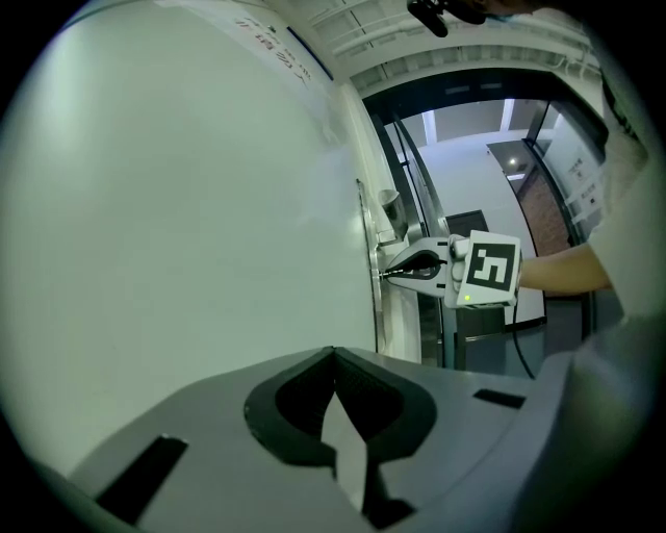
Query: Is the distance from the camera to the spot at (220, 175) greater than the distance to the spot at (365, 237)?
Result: No
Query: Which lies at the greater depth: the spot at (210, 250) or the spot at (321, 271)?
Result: The spot at (321, 271)
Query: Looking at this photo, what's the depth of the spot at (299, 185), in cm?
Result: 13.7cm
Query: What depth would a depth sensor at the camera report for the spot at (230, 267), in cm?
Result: 7.5cm
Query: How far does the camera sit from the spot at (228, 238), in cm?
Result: 7.6cm
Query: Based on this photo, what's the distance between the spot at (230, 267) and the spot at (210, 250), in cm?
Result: 1.3cm
